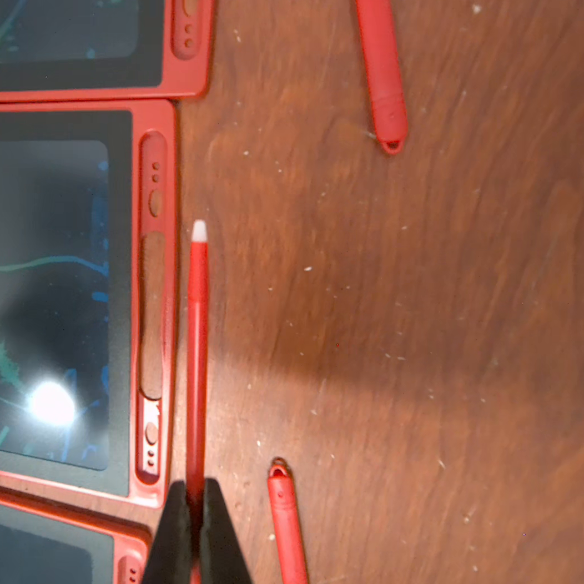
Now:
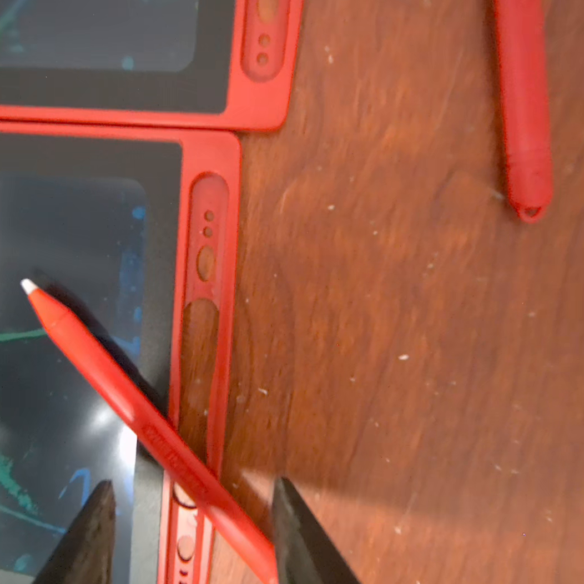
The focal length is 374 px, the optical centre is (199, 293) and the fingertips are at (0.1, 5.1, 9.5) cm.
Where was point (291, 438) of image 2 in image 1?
[226, 339]
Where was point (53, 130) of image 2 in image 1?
[40, 108]
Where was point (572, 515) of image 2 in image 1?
[449, 393]
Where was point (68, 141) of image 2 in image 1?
[51, 116]
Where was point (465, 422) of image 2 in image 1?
[359, 319]
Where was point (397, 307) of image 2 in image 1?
[300, 229]
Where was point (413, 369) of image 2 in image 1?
[315, 278]
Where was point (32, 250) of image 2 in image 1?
[31, 201]
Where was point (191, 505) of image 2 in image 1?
[154, 397]
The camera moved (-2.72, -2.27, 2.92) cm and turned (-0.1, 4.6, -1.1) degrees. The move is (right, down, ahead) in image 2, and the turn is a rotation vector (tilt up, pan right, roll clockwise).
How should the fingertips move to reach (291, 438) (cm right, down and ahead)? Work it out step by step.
In image 1: (226, 339)
Lens distortion: small
With the camera's turn undone = (226, 339) rotated by (0.1, -4.6, 1.1) degrees = (195, 338)
Shift in y = 338 - 438 = -100 px
Pixels from centre = 338 - 293 = 45 px
Depth = (focal length * move down - pixels from centre * move ahead) / shift = (374 * (-2.27) - 45 * 2.92) / (-100) = (-848.98 - 131.4) / (-100) = -980.38 / (-100) = 9.8 cm
Right of the camera: about 2.4 cm
Down from the camera: about 3.6 cm
From the fingertips = (right, down, depth) - fingertips = (2.4, 3.6, 9.8) - (0.1, 5.1, 9.5) = (2.3, -1.5, 0.3) cm
Between the fingers? maybe
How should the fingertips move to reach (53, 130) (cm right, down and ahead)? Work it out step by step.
In image 1: (40, 108)
Lens distortion: small
With the camera's turn undone = (40, 108) rotated by (0.1, -4.6, 1.1) degrees = (7, 97)
Shift in x = 7 - 53 = -46 px
Pixels from centre = 7 - 199 = -192 px
Depth = (focal length * move right - pixels from centre * move ahead) / shift = (374 * (-2.72) - (-192) * 2.92) / (-46) = (-1017.28 - (-560.64)) / (-46) = -456.64 / (-46) = 9.9 cm
Right of the camera: about -3.9 cm
Down from the camera: about -4.1 cm
From the fingertips = (right, down, depth) - fingertips = (-3.9, -4.1, 9.9) - (0.1, 5.1, 9.5) = (-4.0, -9.2, 0.4) cm
Between the fingers? no
